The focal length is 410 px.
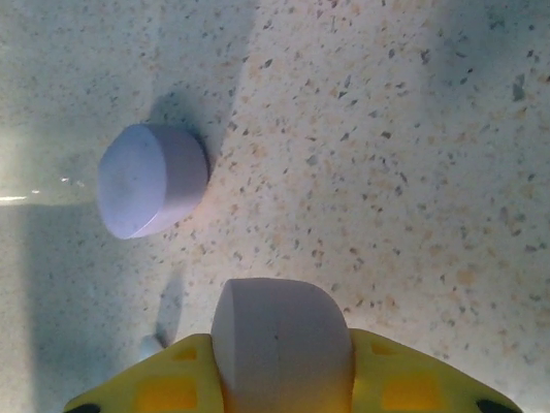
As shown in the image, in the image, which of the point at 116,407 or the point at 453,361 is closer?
the point at 116,407

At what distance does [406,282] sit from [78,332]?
24.6 cm

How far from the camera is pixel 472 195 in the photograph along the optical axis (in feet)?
0.342

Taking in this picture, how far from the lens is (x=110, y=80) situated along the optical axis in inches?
8.45

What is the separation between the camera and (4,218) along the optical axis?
35.8 centimetres

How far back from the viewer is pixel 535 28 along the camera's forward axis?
0.300 feet

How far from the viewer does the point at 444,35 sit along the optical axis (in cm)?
10.4

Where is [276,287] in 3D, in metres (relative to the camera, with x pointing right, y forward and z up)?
(0.000, 0.080, -0.016)

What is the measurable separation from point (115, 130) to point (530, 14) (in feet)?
0.629

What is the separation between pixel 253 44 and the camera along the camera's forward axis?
0.483 feet

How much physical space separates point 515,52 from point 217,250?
126mm

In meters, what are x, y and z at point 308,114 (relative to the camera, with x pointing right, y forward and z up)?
(0.011, 0.135, 0.031)

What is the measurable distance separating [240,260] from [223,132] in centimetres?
5.2

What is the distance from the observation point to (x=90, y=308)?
10.33 inches

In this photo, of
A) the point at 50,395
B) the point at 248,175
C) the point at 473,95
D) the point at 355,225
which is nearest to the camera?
the point at 473,95

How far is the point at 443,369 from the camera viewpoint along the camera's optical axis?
0.071 m

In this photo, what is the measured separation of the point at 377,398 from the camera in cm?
6.7

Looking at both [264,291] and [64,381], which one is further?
[64,381]

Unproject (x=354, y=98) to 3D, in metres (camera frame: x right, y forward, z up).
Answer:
(0.024, 0.123, 0.033)

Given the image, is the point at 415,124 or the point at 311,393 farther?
the point at 415,124

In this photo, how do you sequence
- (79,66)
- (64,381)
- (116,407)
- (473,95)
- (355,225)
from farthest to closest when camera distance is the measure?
1. (64,381)
2. (79,66)
3. (355,225)
4. (473,95)
5. (116,407)

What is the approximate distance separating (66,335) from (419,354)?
11.35 inches

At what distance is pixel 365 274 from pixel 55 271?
254 mm
